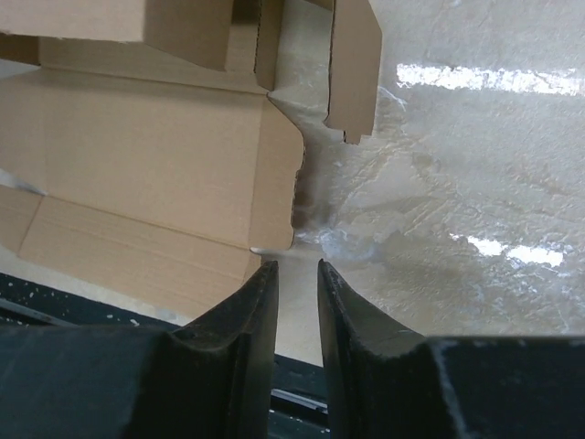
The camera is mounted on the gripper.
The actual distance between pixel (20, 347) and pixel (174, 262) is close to 21.9 centimetres.
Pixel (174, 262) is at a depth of 24.3 centimetres.
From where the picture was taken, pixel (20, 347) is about 3.3 centimetres away.
